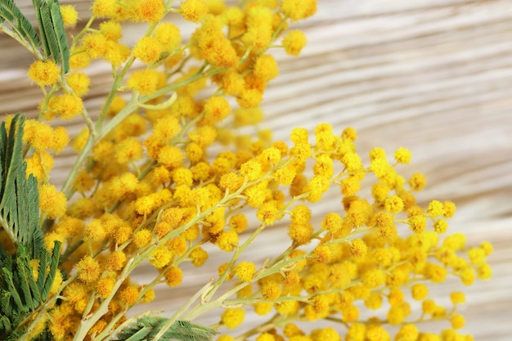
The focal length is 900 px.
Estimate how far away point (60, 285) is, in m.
0.256
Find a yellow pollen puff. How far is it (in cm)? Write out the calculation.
Pixel: (145, 81)
Opposite edges: (128, 83), (164, 78)
Span in pixels = √((164 − 128)² + (83 − 78)²) = 36 px
Physical span ≈ 1.1 cm
Depth = focal length × physical span ÷ span in pixels = 900 × 1.1 ÷ 36 = 27.5 cm
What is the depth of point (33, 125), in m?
0.259
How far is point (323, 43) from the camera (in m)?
0.346
